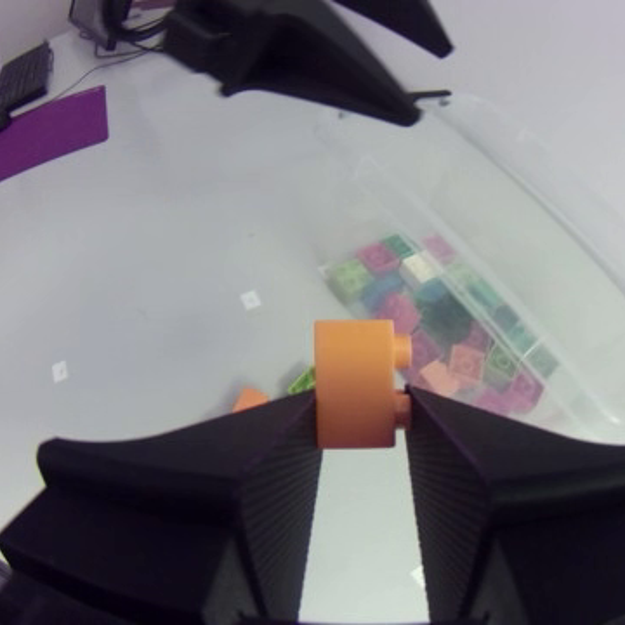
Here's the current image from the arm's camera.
Input: Figure out the length of the orange brick at x=356, y=382. I need it in mm. Number only.
Output: 31
Input: Hey, how wide's the orange brick at x=356, y=382 (mm)? Number only.
Output: 20
